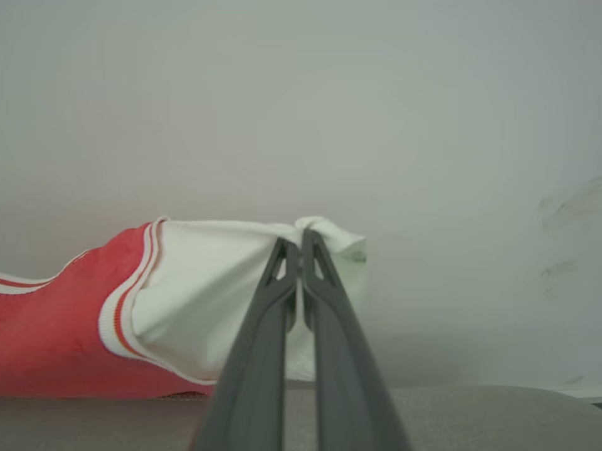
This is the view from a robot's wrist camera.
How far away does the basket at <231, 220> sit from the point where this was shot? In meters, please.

Not in this picture

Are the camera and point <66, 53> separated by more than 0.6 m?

No

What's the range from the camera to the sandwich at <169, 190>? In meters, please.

No sandwich in view

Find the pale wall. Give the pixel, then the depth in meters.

<335, 113>, 0.282 m

